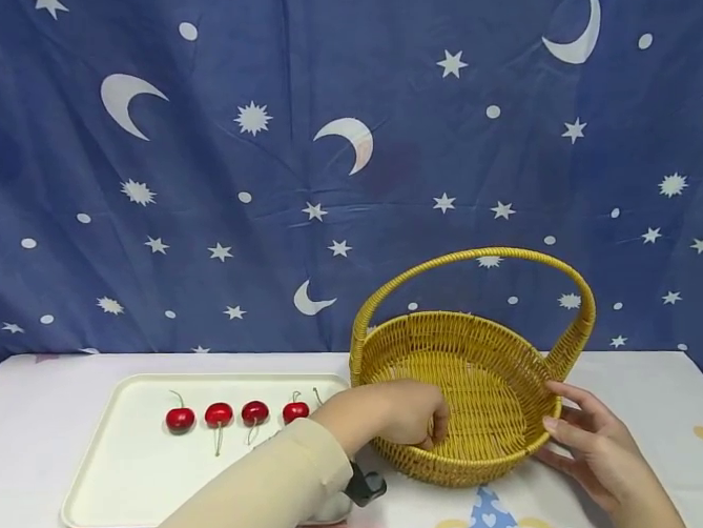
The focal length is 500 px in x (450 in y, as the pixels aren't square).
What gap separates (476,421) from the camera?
2.066 ft

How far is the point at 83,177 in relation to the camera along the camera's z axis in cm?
53.4

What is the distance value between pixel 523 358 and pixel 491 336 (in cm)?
5.4

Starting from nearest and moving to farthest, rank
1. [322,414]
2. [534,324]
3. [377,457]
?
[322,414]
[377,457]
[534,324]

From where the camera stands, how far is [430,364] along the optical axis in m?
0.707

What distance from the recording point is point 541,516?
0.531 m

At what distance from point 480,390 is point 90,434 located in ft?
1.603

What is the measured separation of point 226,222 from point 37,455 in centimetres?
35.5

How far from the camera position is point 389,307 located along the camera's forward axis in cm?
68.1

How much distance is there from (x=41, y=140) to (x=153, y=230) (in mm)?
138

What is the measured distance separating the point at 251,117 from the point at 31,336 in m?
0.455

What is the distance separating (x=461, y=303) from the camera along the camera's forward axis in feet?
2.249

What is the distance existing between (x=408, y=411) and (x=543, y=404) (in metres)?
0.234

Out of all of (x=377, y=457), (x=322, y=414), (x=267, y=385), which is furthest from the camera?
(x=267, y=385)

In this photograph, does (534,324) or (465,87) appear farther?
(534,324)

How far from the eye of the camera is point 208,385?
0.635 metres

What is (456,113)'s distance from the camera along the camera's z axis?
0.517 metres

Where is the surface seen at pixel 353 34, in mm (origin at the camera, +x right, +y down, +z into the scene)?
(3, -225, 465)

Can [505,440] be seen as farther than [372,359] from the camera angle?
No

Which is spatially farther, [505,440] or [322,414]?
[505,440]

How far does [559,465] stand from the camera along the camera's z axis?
1.886 ft

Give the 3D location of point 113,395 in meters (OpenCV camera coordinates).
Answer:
(-0.292, 0.181, 0.620)

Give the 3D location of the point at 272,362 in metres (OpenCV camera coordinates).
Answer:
(-0.108, 0.151, 0.686)
